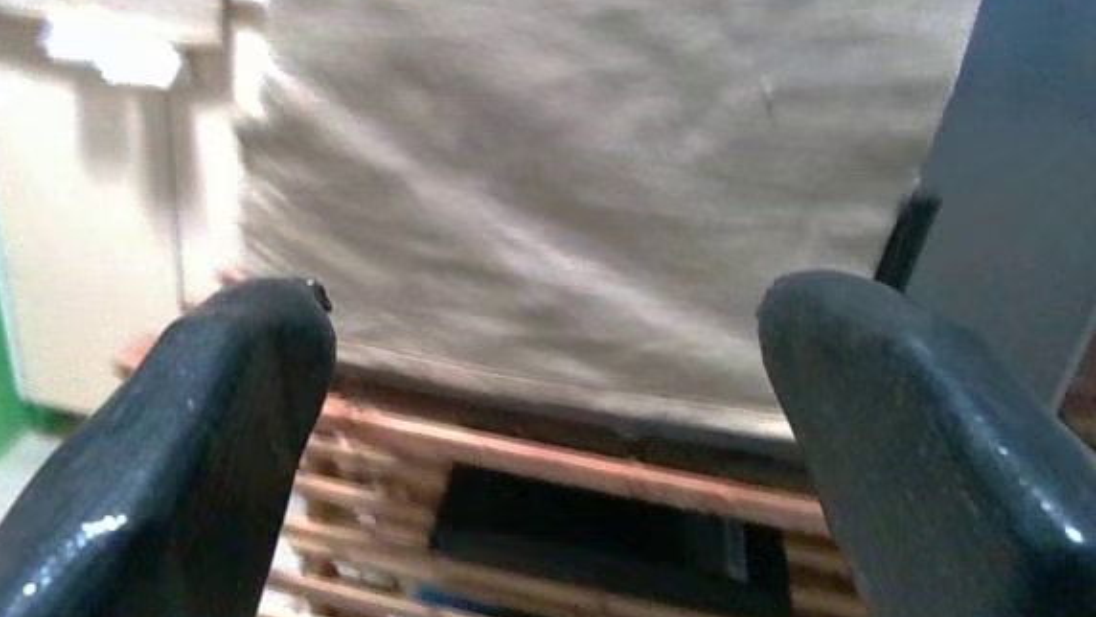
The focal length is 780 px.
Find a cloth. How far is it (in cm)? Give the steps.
Pixel: (635, 52)
Endpoints: (269, 59), (946, 103)
Apparent span = sqrt((946 - 269)**2 + (103 - 59)**2) = 678 px
Physical span ~ 26.6 cm
Depth = focal length * physical span / apparent span = 780 * 26.6 / 678 = 30.6 cm
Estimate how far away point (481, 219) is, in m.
0.34
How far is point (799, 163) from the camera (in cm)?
30.0
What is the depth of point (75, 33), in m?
0.85
